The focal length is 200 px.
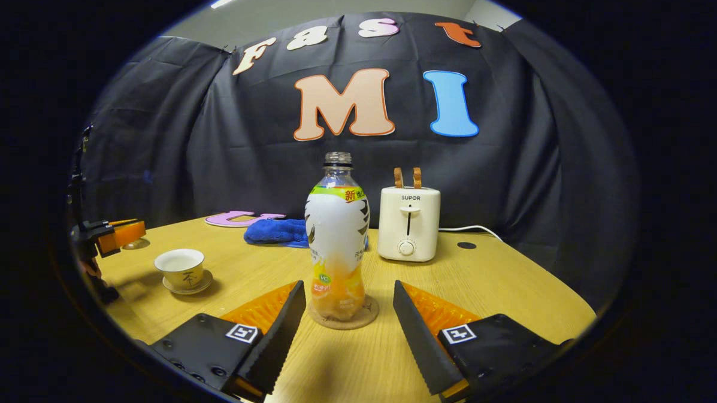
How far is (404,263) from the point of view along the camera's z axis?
0.312 metres

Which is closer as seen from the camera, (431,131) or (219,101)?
(431,131)

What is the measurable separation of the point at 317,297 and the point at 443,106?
0.599m

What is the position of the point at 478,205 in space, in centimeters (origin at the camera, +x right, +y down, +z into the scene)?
(33.9, 1.2, 46.7)

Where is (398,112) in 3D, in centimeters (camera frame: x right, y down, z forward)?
(12.0, -30.2, 51.0)

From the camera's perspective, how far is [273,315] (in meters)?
0.082

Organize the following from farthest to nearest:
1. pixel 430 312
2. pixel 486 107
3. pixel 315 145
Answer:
pixel 315 145, pixel 486 107, pixel 430 312

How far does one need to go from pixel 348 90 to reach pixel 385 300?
659 mm

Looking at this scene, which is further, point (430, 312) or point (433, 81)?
point (433, 81)

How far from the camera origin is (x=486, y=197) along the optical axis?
458 mm

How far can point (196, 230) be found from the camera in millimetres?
427

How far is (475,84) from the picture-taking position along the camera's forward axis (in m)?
0.422

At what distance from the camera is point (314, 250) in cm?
14.5

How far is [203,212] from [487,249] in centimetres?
123.7

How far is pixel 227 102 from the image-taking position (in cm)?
72.7

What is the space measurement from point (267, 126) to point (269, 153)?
0.131 metres

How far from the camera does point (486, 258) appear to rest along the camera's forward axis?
0.295 m

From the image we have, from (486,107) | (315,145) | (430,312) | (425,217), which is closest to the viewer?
(430,312)

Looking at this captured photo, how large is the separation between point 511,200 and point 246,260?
672mm

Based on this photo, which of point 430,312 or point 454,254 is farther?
point 454,254

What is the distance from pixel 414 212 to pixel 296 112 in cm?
60.1

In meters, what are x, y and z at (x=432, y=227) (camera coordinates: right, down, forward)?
(0.118, 0.046, 0.290)

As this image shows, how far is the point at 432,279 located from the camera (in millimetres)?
246
